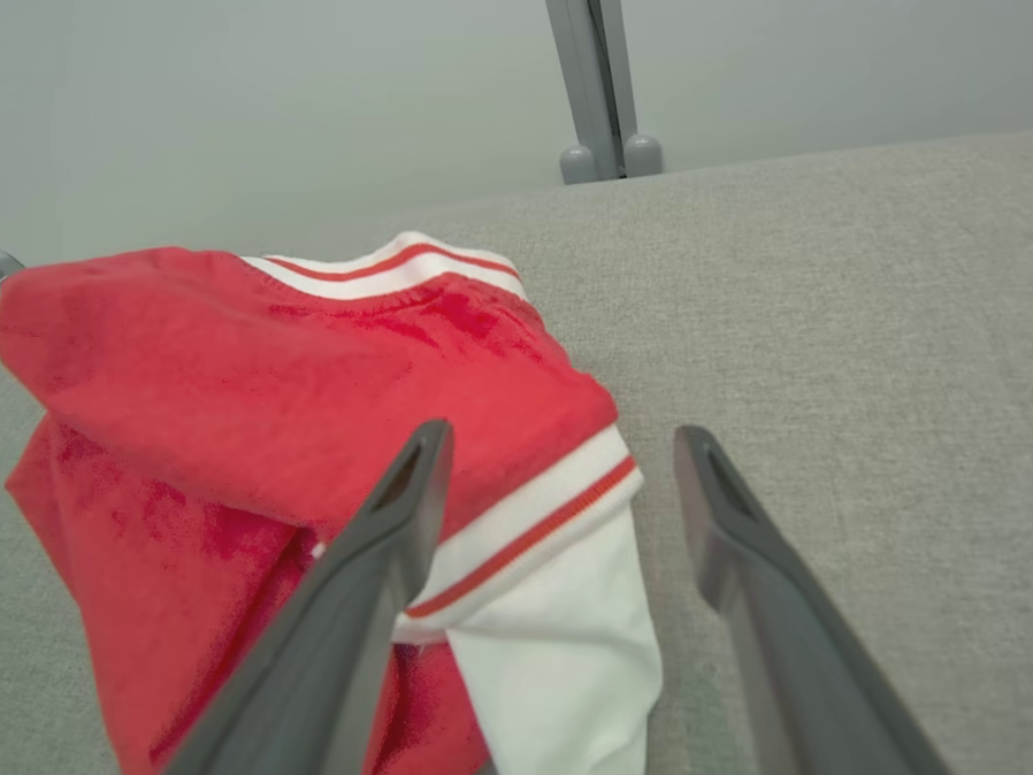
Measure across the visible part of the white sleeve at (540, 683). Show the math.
True size ~ 4.5 cm
Endpoints: (471, 698), (659, 659)
Size in pixels = sqrt((659 - 471)**2 + (698 - 659)**2) = 192 px
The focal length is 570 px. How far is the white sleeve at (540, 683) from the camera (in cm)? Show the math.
Depth = focal length * true size / size in pixels = 570 * 4.5 / 192 = 13.4 cm
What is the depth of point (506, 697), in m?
0.130
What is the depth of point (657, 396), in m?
0.219
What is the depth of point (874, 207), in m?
0.266
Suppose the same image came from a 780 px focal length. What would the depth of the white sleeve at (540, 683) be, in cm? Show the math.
Depth = focal length * true size / size in pixels = 780 * 4.5 / 192 = 18.3 cm
